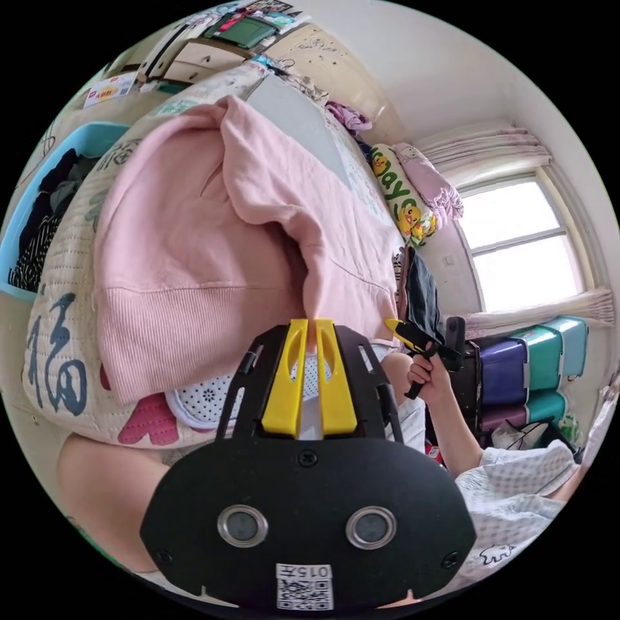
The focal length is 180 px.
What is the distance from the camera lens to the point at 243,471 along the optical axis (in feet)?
0.132

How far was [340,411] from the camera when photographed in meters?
0.066

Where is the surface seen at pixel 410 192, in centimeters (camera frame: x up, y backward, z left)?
(77.0, -87.5, -61.8)

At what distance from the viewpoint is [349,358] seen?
0.293 ft

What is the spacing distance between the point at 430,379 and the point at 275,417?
0.303 meters

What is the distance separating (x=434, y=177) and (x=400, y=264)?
77.0cm

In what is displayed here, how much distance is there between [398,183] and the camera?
90.4 cm

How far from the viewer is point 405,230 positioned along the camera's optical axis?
40.39 inches

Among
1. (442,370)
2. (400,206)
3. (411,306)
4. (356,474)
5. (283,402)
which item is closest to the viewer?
(356,474)

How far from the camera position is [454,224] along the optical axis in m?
1.084

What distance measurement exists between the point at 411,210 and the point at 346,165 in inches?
23.73

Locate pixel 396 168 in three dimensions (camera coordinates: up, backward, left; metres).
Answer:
(1.002, -0.906, -0.577)

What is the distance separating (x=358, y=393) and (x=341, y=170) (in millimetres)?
628

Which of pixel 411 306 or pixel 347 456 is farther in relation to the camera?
pixel 411 306

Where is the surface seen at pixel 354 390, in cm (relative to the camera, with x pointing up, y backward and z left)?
(-3.2, -7.4, -1.9)

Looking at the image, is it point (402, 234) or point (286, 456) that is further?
point (402, 234)

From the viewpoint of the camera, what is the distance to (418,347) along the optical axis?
26.6 centimetres

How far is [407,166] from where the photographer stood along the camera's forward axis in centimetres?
86.6

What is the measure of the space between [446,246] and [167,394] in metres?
1.702

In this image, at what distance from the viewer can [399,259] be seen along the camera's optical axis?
625 millimetres

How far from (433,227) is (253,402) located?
4.746 feet

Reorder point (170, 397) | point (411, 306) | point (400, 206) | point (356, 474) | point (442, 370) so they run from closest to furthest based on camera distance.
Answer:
point (356, 474) → point (170, 397) → point (442, 370) → point (411, 306) → point (400, 206)
